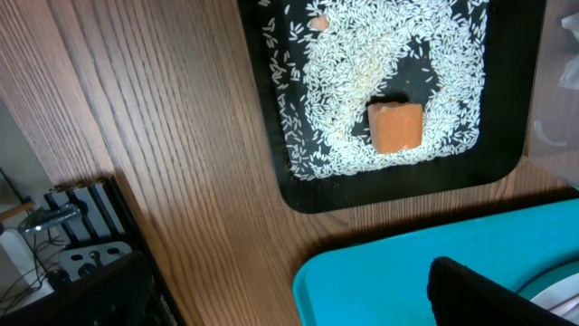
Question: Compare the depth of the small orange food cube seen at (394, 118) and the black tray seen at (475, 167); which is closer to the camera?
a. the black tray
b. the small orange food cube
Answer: b.

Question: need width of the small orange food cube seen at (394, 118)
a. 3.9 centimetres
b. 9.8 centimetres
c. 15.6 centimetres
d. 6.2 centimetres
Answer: a.

